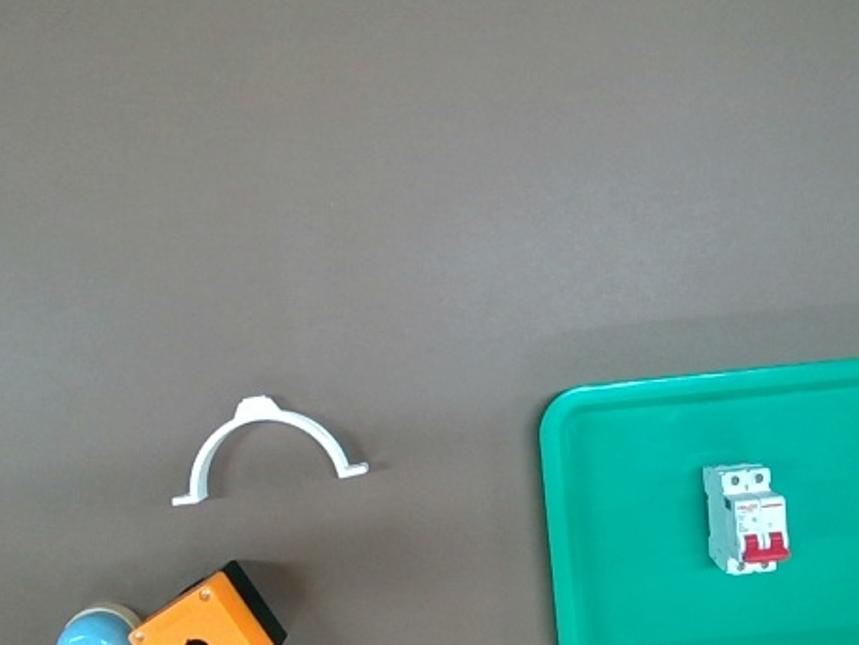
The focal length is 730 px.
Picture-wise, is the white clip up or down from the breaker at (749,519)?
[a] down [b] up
b

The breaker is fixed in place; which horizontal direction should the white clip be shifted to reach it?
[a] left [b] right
b

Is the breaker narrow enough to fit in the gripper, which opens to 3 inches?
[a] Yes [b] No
a

